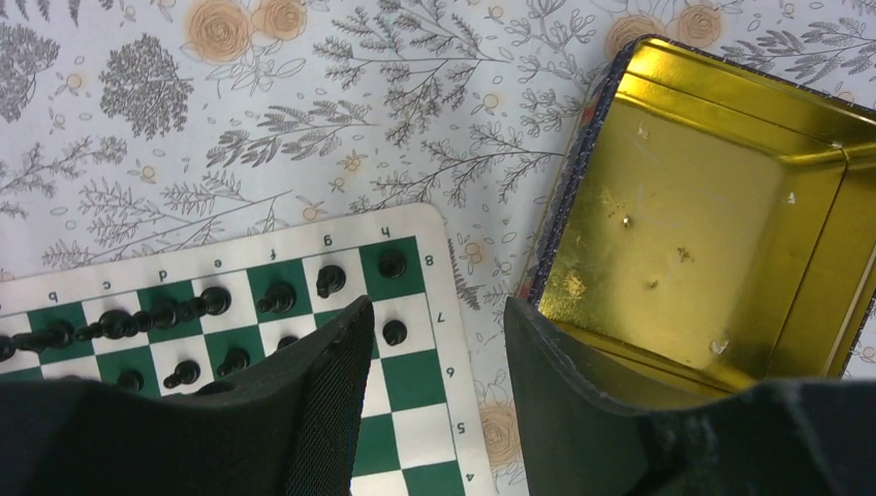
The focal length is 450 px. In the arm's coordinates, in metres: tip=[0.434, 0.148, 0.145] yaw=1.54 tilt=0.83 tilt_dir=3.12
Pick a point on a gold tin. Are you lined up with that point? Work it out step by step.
Gold tin: at (671, 238)
Going straight down, the gripper lands at: (444, 272)
Error right in the picture ≈ 0.144 m
Error up in the picture ≈ 0.020 m
Picture right, in the arm's axes = (cos(yaw), sin(yaw)) = (cos(1.54), sin(1.54)) = (0.031, 1.000)
Picture up, in the arm's axes = (-sin(yaw), cos(yaw)) = (-1.000, 0.031)
Move = error right * picture right + error up * picture up = 0.144 * (0.031, 1.000) + 0.020 * (-1.000, 0.031) = (-0.016, 0.145) m
Goal = tip + move = (0.434, 0.148) + (-0.016, 0.145) = (0.418, 0.293) m
Length of the move = sqrt((-0.016)^2 + 0.145^2) = 0.146 m
Lined up (within 0.02 m)? 0.146 >= 0.02, so no
